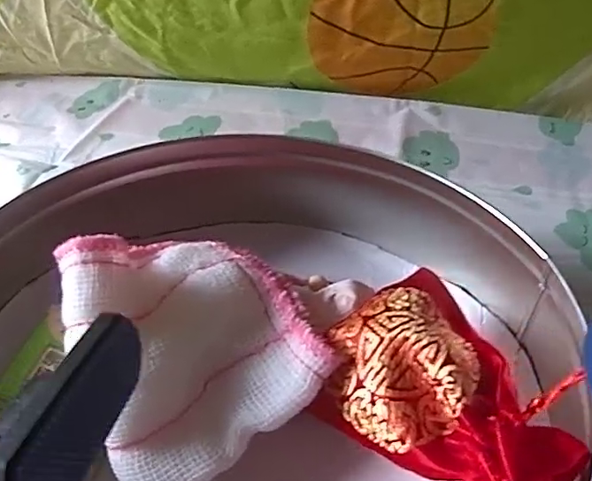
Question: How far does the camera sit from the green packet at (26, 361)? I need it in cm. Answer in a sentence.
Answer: It's roughly 20.7 cm from the lens.

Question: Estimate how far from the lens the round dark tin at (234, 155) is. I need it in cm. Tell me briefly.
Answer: Depth: 28.0 cm.

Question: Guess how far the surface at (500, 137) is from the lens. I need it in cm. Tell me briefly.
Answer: Maybe 40.2 cm.

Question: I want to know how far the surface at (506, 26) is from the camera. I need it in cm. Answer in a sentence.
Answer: The camera is 36.8 cm from the surface at (506, 26).

